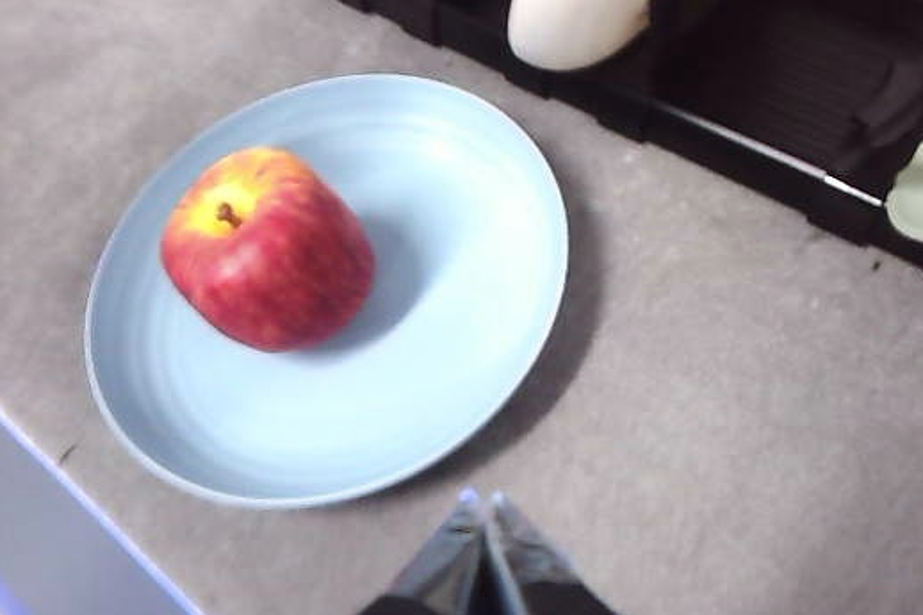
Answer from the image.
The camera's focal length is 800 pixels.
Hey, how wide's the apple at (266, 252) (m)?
0.075 m wide.

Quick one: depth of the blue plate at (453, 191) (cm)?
34.9 cm.

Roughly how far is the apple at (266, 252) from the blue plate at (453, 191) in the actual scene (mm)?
~102 mm

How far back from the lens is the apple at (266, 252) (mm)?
Its depth is about 277 mm.

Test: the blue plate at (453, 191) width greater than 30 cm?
nope

